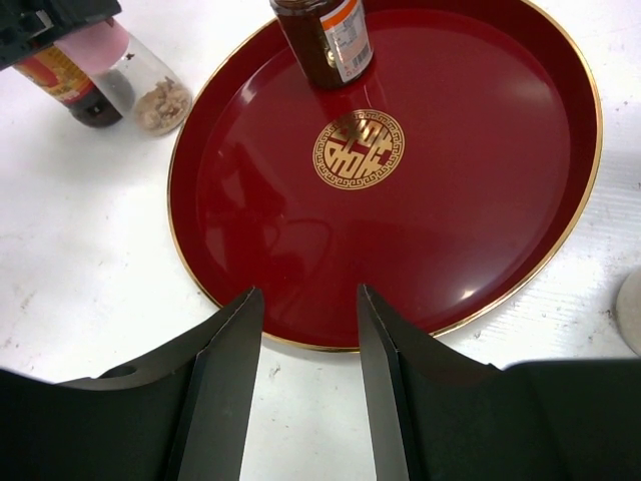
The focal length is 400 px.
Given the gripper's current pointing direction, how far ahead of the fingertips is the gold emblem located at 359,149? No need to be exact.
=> Roughly 0.16m
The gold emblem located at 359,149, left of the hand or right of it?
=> Right
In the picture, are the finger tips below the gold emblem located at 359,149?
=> Yes
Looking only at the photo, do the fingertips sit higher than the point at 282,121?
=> No
